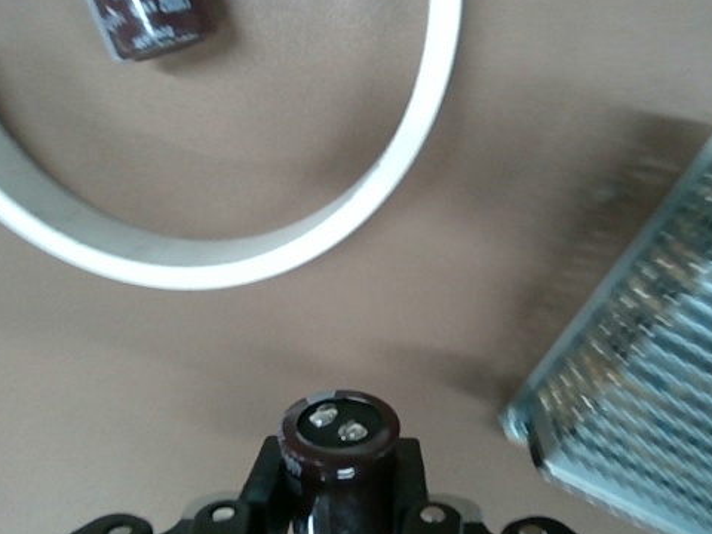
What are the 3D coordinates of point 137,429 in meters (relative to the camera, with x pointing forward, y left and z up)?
(0.232, 0.087, -0.065)

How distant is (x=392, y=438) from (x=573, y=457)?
0.063 m

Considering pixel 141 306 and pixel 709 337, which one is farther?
pixel 141 306

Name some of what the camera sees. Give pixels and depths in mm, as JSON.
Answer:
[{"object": "dark brown electrolytic capacitor", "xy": [338, 462], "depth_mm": 133}, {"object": "white curved strip", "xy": [254, 245], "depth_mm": 187}]

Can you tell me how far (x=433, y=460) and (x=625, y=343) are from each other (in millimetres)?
94

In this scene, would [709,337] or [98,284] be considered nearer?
[709,337]

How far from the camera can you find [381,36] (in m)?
0.168

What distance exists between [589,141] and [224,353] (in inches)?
5.69

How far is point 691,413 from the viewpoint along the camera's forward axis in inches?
6.26

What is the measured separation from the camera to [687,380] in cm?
15.5

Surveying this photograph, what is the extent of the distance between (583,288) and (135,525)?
0.147m

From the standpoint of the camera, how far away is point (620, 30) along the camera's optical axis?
0.521 feet

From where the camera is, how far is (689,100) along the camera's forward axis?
6.42 inches

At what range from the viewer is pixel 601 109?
16.7cm

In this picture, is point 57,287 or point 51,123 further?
point 57,287

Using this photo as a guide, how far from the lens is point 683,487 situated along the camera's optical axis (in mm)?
169

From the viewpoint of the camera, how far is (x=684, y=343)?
15.1 cm

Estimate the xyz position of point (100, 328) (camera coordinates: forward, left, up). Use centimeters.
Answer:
(21.6, 9.5, -2.3)
